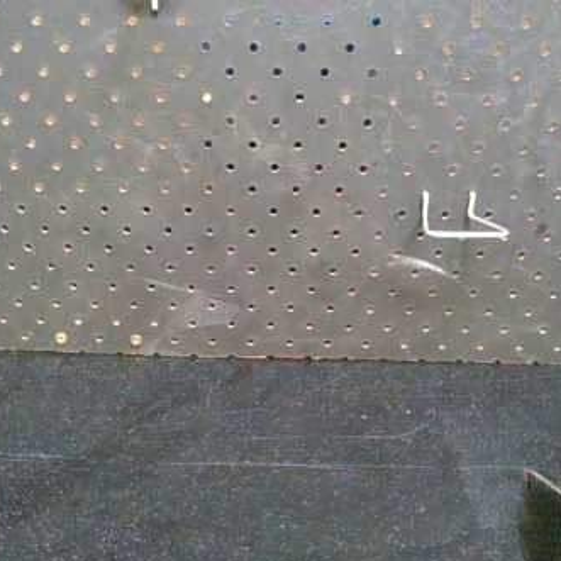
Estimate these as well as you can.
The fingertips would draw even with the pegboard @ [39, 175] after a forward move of 10 inches.
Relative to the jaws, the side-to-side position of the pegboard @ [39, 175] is 5 inches to the left.
